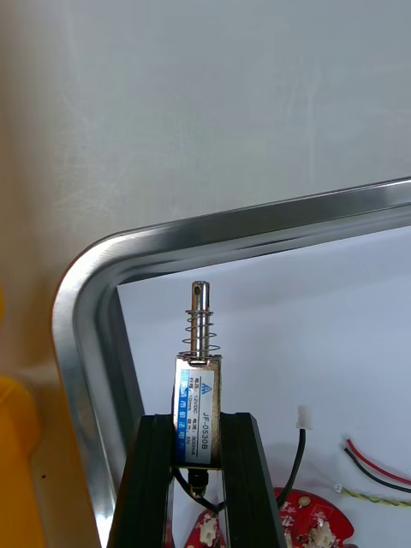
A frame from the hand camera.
what depth is the spot at pixel x=202, y=166 at
Answer in cm. 17.1 centimetres
How far would I have to move to get from the spot at pixel x=199, y=55 to the spot at pixel x=306, y=475 in a straight line? Answer in cm. 22.9 centimetres
How far back from the lens is the spot at pixel x=199, y=55? Answer in cm. 16.8 centimetres
Judging from the image, how far is the spot at pixel x=202, y=166 from the spot at pixel x=197, y=115? Answer in cm. 2.6 centimetres
Which is nearer to the camera, would you say: the spot at pixel x=344, y=191 or the spot at pixel x=306, y=475? The spot at pixel x=344, y=191
